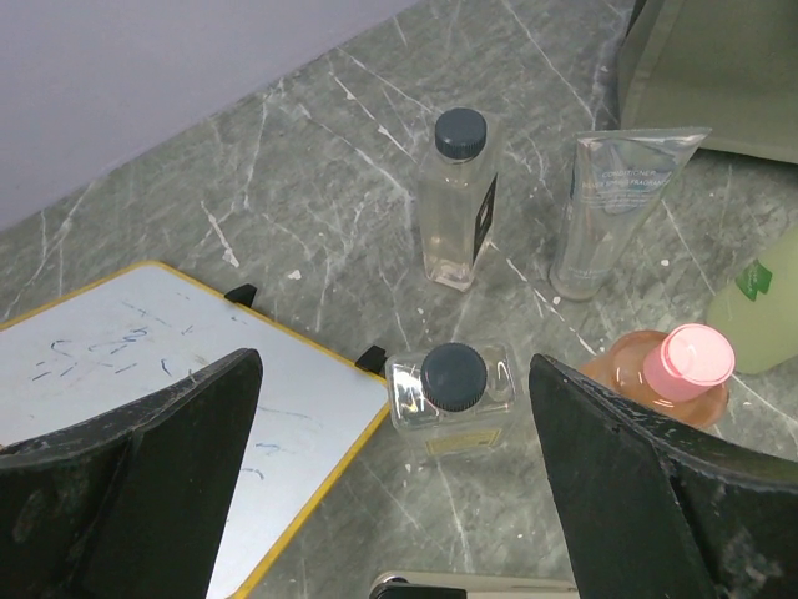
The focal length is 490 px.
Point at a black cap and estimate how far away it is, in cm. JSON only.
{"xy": [453, 368], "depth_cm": 25.8}
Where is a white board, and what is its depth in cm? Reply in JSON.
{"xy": [122, 340], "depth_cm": 40.1}
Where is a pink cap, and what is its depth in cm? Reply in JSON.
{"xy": [691, 362], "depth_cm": 22.5}
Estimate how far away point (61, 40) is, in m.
0.471
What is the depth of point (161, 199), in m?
0.565
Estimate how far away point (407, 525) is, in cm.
39.3
